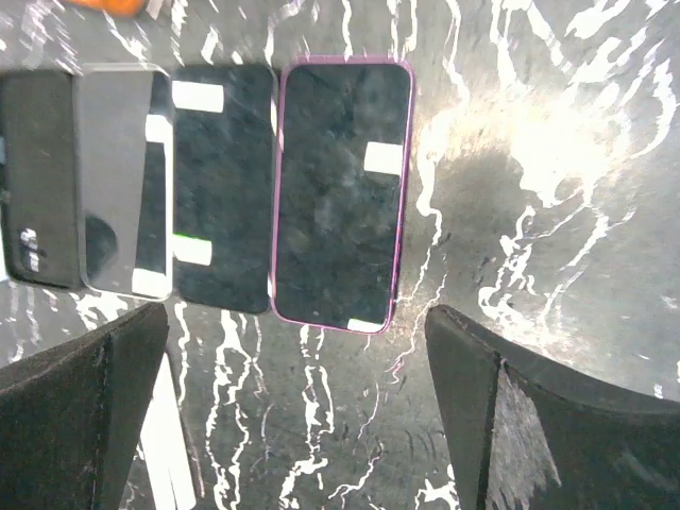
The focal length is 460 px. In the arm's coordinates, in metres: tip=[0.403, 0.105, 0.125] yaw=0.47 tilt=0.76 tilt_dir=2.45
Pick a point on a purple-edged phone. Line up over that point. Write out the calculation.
Purple-edged phone: at (346, 96)
Spot straight below the gripper: (375, 253)
Error right in the image ≈ -0.016 m
Error up in the image ≈ 0.086 m
Image right, in the arm's axes = (cos(yaw), sin(yaw)) = (cos(0.47), sin(0.47)) = (0.892, 0.453)
Image up, in the arm's axes = (-sin(yaw), cos(yaw)) = (-0.453, 0.892)
Move = error right · image right + error up · image up = -0.016 · (0.892, 0.453) + 0.086 · (-0.453, 0.892) = (-0.053, 0.069) m
Goal = tip + move = (0.403, 0.105) + (-0.053, 0.069) = (0.350, 0.174) m
Length of the move = √((-0.053)² + 0.069²) = 0.087 m
Lined up before moving (within 0.02 m)? 0.087 ≥ 0.02, so no
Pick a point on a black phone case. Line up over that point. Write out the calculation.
Black phone case: at (34, 92)
Spot straight below the gripper: (375, 253)
Error right in the image ≈ -0.236 m
Error up in the image ≈ 0.100 m
Image right, in the arm's axes = (cos(yaw), sin(yaw)) = (cos(0.47), sin(0.47)) = (0.892, 0.453)
Image up, in the arm's axes = (-sin(yaw), cos(yaw)) = (-0.453, 0.892)
Move = error right · image right + error up · image up = -0.236 · (0.892, 0.453) + 0.100 · (-0.453, 0.892) = (-0.256, -0.018) m
Goal = tip + move = (0.403, 0.105) + (-0.256, -0.018) = (0.147, 0.087) m
Length of the move = √((-0.256)² + (-0.018)²) = 0.257 m
Lined up before moving (within 0.02 m)? 0.257 ≥ 0.02, so no
